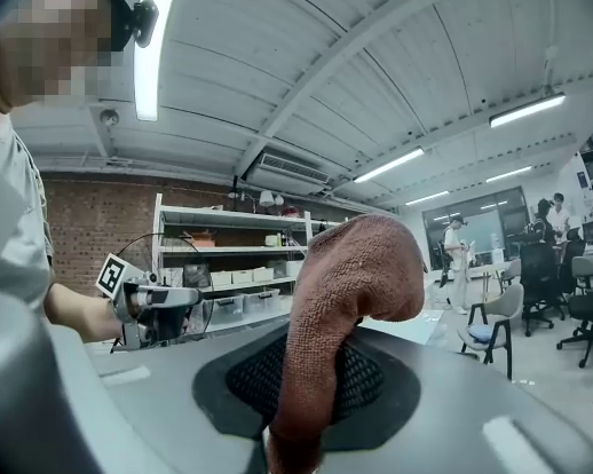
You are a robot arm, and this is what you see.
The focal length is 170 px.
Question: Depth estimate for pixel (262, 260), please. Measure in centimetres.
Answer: Close to 278.5 centimetres.

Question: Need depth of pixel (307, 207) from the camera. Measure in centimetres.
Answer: 371.6 centimetres from the camera.

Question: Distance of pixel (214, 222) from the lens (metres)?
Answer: Roughly 2.356 metres.

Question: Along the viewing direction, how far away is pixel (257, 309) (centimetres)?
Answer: Maybe 206.4 centimetres.

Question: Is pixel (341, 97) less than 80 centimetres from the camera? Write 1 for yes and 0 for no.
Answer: 0

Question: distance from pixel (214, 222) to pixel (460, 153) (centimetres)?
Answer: Around 464.5 centimetres.

